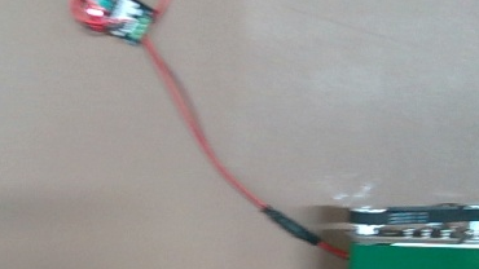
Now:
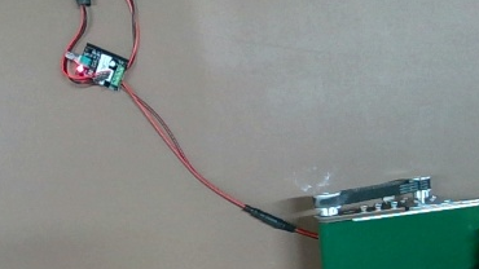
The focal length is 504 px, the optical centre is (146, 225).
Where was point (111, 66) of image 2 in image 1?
[134, 15]
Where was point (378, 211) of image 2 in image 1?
[425, 238]
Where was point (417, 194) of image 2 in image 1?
[471, 225]
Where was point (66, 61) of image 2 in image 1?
[80, 0]
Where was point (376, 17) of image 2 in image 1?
[460, 4]
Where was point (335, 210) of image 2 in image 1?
[375, 229]
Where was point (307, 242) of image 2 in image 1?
[331, 260]
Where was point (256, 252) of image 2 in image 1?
[269, 262]
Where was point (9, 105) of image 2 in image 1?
[5, 43]
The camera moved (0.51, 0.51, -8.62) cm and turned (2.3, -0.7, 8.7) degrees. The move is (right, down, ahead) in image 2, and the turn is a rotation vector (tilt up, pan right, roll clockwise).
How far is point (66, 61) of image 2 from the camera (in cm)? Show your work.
Match in image 1: (80, 0)
Lens distortion: small
Without the rotation = (80, 0) rotated by (-2.3, 0.7, -8.7) degrees = (56, 36)
Shift in y = 36 - 61 = -25 px
Pixels from centre = 36 - 225 = -189 px
Depth = (focal length * move down - pixels from centre * move ahead) / shift = (504 * 0.51 - (-189) * (-8.62)) / (-25) = (257.04 - 1629.18) / (-25) = -1372.14 / (-25) = 54.9 cm
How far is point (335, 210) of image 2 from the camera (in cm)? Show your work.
Match in image 1: (375, 229)
Lens distortion: small
Without the rotation = (375, 229) rotated by (-2.3, 0.7, -8.7) degrees = (382, 214)
Shift in x = 382 - 335 = 47 px
Pixels from centre = 382 - 146 = 236 px
Depth = (focal length * move right - pixels from centre * move ahead) / shift = (504 * 0.51 - 236 * (-8.62)) / 47 = (257.04 - (-2034.32)) / 47 = 2291.36 / 47 = 48.8 cm
